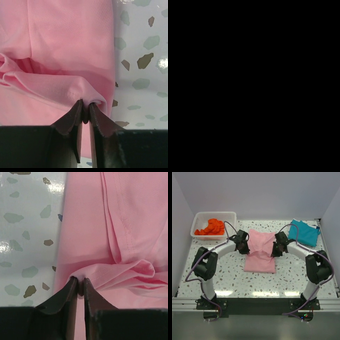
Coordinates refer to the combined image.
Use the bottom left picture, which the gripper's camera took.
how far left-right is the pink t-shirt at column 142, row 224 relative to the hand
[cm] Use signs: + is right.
+7.6
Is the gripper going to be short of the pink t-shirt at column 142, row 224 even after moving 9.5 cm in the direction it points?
No.
